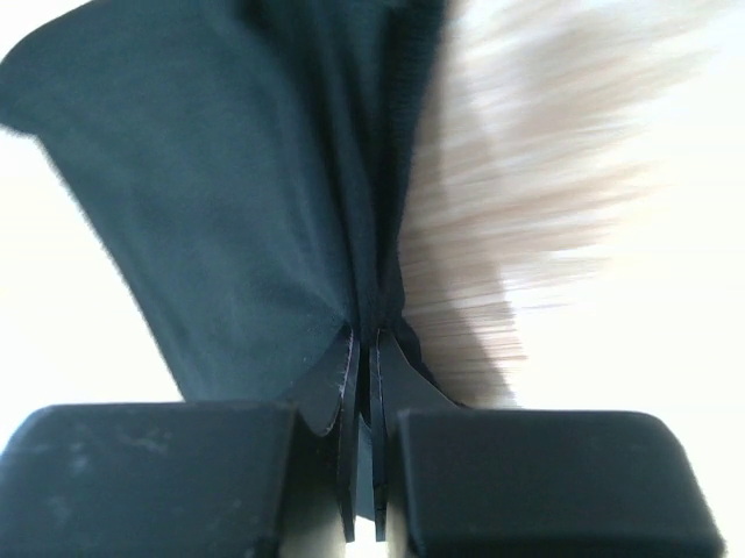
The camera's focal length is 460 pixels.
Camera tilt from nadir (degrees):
45°
